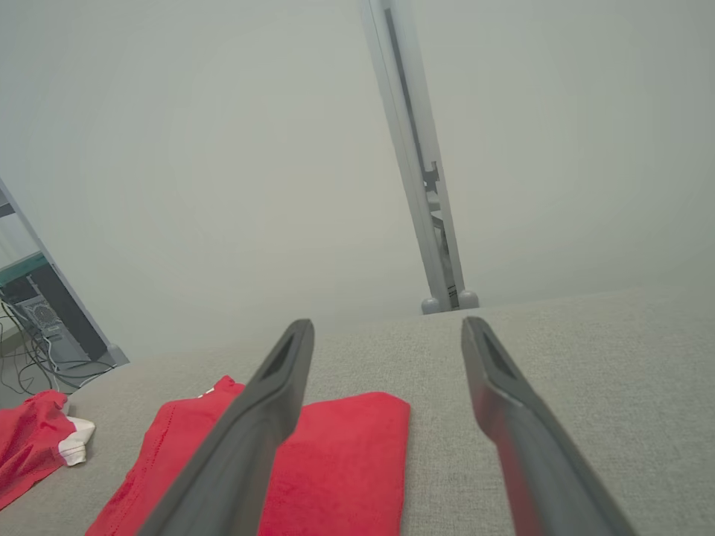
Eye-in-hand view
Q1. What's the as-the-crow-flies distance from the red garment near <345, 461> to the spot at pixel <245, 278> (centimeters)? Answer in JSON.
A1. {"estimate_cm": 67.3}

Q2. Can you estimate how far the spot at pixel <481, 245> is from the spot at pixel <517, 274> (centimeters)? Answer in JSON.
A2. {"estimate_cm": 8.8}

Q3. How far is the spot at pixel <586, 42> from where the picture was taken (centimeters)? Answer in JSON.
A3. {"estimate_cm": 50.6}

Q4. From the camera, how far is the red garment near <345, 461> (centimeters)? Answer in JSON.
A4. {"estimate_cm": 22.7}

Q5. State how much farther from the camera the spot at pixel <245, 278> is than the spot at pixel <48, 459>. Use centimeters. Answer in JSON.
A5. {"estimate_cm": 48.7}

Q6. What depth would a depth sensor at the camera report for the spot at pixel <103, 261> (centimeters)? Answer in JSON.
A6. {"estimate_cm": 94.9}

